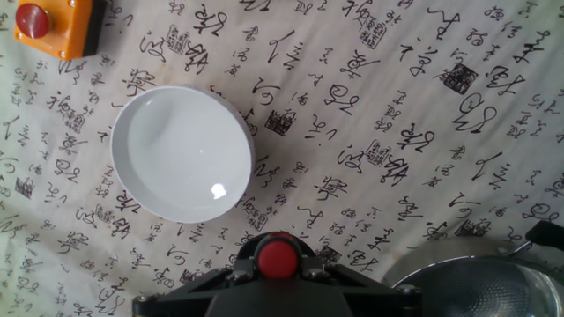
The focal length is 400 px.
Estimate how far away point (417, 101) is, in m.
0.507
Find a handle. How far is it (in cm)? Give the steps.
Location: (545, 234)
Opposite edges: (543, 245), (549, 222)
Size in the image = √((549 - 543)² + (245 - 222)²) = 24 px
True size ≈ 2.5 cm
Depth = focal length × true size / size in the image = 400 × 2.5 / 24 = 41.7 cm
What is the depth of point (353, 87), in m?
0.513
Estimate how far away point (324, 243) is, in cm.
59.7
